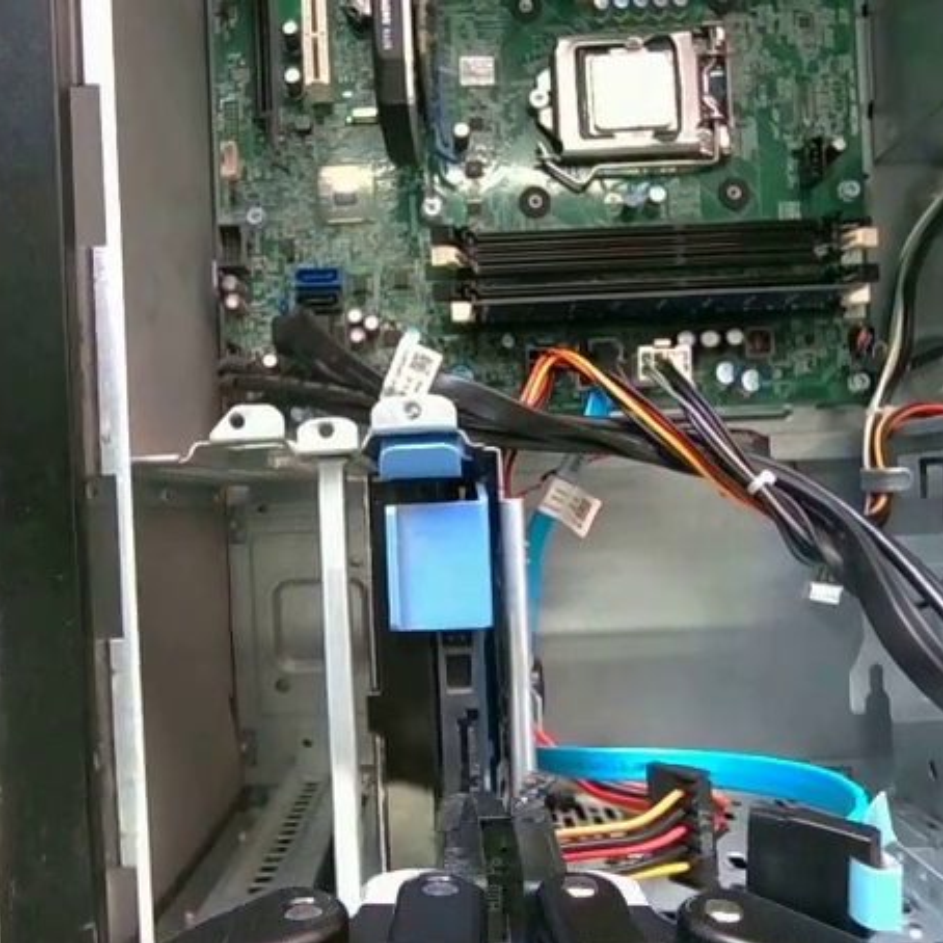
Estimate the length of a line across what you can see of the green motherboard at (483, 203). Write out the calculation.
True size ≈ 24.7 cm
Edges: (217, 203), (867, 203)
Apparent size = 867 − 217 = 650 px
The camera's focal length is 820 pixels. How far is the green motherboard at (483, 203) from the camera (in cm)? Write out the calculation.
Depth = focal length × true size / apparent size = 820 × 24.7 / 650 = 31.2 cm
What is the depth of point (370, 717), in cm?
17.4
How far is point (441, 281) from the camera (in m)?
0.31
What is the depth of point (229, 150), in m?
0.31
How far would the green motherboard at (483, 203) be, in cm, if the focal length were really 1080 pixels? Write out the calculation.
Depth = focal length × true size / apparent size = 1080 × 24.7 / 650 = 41.0 cm
